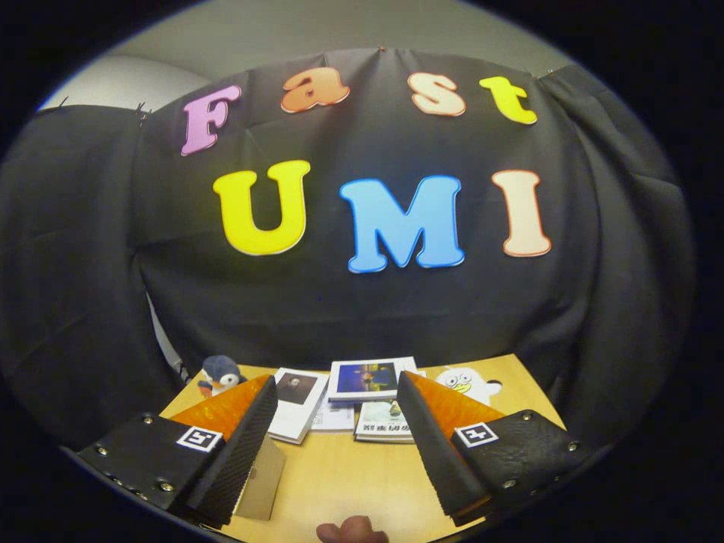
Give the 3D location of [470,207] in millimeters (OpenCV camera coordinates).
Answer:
(323, -219, 663)

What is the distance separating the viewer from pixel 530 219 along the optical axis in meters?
0.64

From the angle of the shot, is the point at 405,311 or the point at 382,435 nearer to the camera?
the point at 382,435

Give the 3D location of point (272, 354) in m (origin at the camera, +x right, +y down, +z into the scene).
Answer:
(-0.327, 0.351, 0.827)

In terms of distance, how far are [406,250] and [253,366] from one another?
713 millimetres

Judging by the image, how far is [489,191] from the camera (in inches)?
25.36

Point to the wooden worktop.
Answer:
(343,475)

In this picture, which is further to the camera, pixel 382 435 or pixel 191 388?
pixel 191 388

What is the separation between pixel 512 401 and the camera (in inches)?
20.38

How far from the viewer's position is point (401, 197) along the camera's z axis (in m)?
0.68

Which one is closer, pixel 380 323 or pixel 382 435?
pixel 382 435

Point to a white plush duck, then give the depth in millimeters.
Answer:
[468,383], 459 millimeters

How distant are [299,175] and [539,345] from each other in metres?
1.03

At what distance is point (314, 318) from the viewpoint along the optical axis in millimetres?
781

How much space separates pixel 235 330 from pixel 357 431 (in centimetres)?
62.7

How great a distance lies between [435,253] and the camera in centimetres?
70.5

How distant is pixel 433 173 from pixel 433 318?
50.7cm

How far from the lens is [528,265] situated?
26.66 inches

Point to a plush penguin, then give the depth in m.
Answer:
(221, 373), 0.471 m

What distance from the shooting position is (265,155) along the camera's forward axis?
673mm
